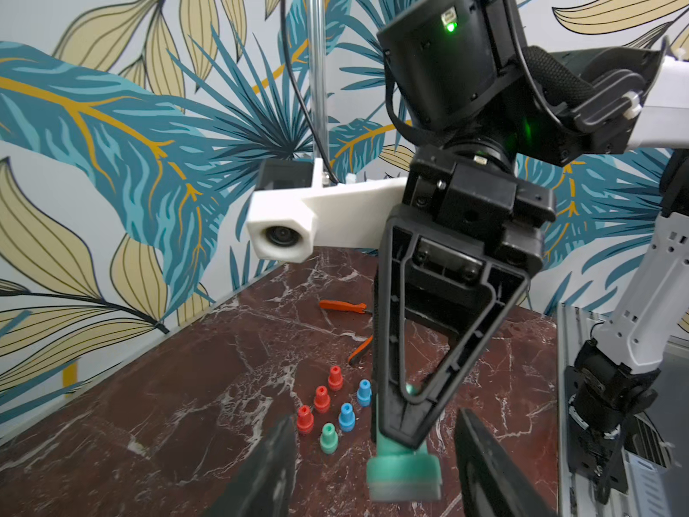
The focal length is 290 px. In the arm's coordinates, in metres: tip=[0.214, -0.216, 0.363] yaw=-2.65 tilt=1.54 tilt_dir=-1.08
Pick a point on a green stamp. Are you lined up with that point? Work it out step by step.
Green stamp: at (403, 470)
Spot straight below the gripper: (374, 434)
Offset right in the picture ≈ 0.010 m
Offset up in the picture ≈ -0.007 m
Picture right, in the arm's axes = (cos(yaw), sin(yaw)) = (cos(-2.65), sin(-2.65)) = (-0.882, -0.472)
Picture up, in the arm's axes = (-sin(yaw), cos(yaw)) = (0.472, -0.882)
Move = offset right × picture right + offset up × picture up = 0.010 × (-0.882, -0.472) + (-0.007) × (0.472, -0.882) = (-0.012, 0.001) m
New position = tip + move = (0.214, -0.216) + (-0.012, 0.001) = (0.202, -0.215) m
Length of the move = √((-0.012)² + 0.001²) = 0.012 m
Lined up (within 0.02 m)? 0.012 < 0.02, so yes
